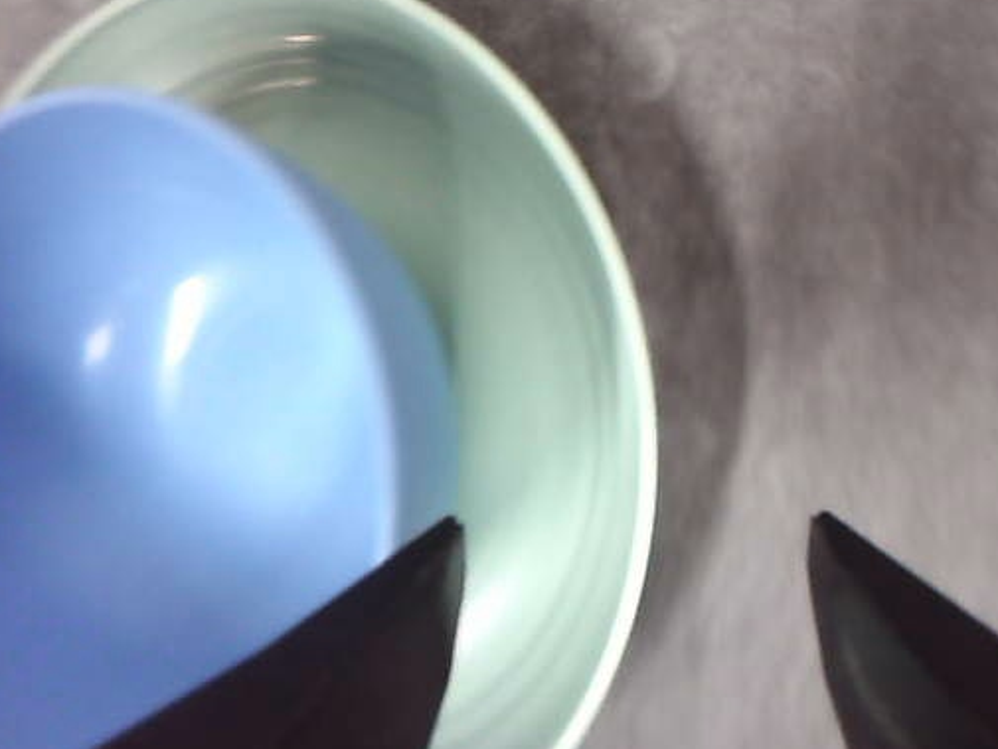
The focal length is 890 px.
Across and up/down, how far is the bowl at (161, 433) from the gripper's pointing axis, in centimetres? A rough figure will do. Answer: 12 cm left, 4 cm down
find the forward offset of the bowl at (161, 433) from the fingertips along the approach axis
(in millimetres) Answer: ~106 mm
